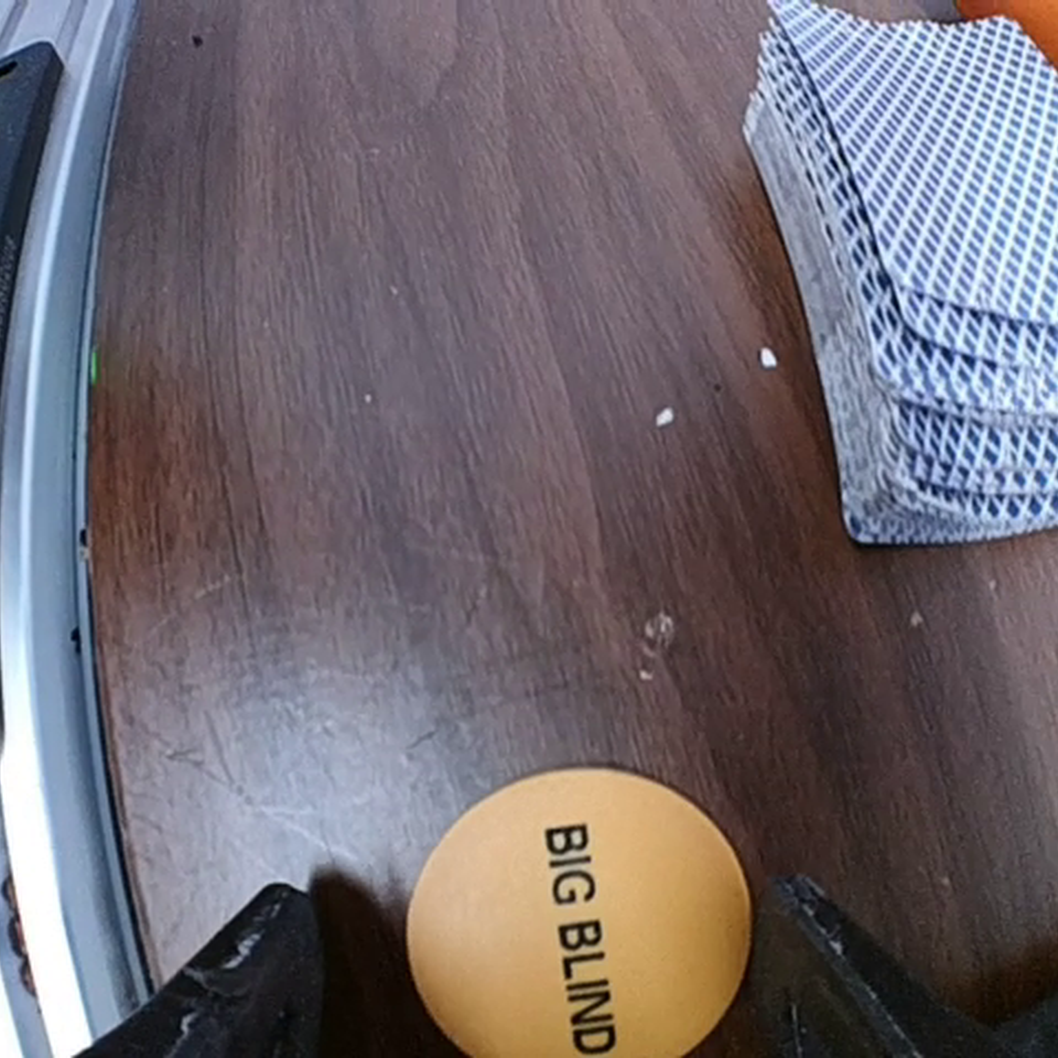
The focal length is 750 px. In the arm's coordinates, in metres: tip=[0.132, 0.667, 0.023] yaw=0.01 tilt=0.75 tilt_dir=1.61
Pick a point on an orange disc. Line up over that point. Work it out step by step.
Orange disc: at (583, 904)
Spot straight below the gripper: (533, 923)
Error right in the image ≈ 0.007 m
Error up in the image ≈ 0.003 m
Image right, in the arm's axes = (cos(yaw), sin(yaw)) = (cos(0.01), sin(0.01)) = (1.000, 0.010)
Image up, in the arm's axes = (-sin(yaw), cos(yaw)) = (-0.010, 1.000)
Move = error right × image right + error up × image up = 0.007 × (1.000, 0.010) + 0.003 × (-0.010, 1.000) = (0.007, 0.003) m
Goal = tip + move = (0.132, 0.667) + (0.007, 0.003) = (0.139, 0.670) m
Length of the move = √(0.007² + 0.003²) = 0.008 m
Lined up before moving (within 0.02 m)? 0.008 < 0.02, so yes
